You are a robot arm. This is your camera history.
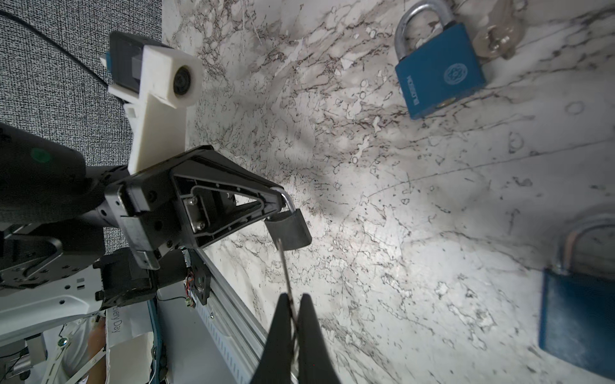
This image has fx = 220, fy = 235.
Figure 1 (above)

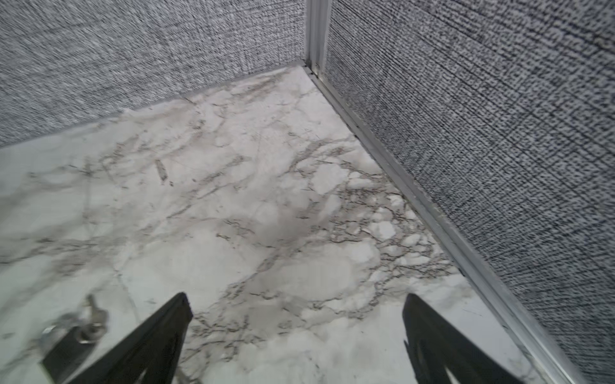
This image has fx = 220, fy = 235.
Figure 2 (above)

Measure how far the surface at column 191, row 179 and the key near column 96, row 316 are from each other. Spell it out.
seven inches
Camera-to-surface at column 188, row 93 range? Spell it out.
sixteen inches
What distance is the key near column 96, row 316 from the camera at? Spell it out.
nine inches
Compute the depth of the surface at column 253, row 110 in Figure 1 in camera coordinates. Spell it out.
eleven inches
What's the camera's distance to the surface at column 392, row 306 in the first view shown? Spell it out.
six inches
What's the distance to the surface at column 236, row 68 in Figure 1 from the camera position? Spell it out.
twelve inches
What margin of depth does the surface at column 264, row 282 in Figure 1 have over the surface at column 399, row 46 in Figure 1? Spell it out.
five inches
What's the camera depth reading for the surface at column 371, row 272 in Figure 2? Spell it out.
nine inches
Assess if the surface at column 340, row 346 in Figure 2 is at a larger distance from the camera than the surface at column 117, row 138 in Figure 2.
no
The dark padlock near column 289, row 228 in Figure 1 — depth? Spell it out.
six inches
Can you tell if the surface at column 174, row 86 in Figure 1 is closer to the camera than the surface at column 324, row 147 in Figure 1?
yes
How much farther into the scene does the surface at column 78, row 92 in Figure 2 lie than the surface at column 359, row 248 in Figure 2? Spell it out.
four inches
